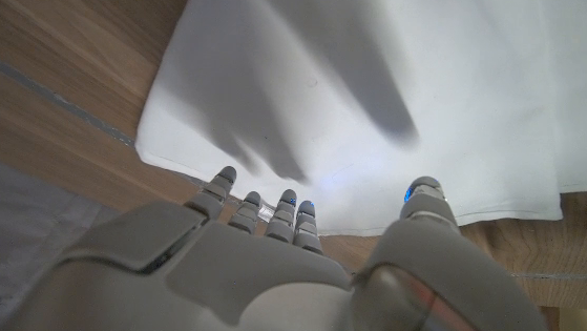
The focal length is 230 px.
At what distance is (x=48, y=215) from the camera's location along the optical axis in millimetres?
358

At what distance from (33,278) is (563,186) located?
60.3 cm

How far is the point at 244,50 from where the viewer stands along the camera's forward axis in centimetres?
13.9

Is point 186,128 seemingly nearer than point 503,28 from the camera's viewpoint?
No

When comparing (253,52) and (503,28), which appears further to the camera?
(253,52)

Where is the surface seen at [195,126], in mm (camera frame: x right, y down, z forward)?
(-81, -29, 196)

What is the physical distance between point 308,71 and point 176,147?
14.1 cm

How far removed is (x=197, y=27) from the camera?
5.20 inches

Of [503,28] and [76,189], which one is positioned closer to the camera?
[503,28]

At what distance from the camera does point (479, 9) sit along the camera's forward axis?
0.104 m

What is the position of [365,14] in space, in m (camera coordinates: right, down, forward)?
(0.034, -0.065, 0.114)

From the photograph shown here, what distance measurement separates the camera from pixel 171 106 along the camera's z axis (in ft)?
0.596

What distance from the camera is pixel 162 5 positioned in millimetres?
127

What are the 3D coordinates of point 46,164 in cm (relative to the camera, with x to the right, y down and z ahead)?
(-33.3, 0.0, 31.1)

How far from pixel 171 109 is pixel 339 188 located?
0.161 m

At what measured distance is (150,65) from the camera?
15.8cm

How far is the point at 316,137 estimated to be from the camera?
0.601 ft

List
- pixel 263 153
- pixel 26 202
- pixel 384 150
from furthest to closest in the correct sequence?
1. pixel 26 202
2. pixel 263 153
3. pixel 384 150

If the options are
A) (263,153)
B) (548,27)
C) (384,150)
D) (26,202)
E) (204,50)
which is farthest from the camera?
(26,202)

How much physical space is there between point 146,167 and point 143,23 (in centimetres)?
18.4

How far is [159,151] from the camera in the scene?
218 mm

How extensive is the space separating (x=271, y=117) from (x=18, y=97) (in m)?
0.230

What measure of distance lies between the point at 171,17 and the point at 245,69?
0.146ft
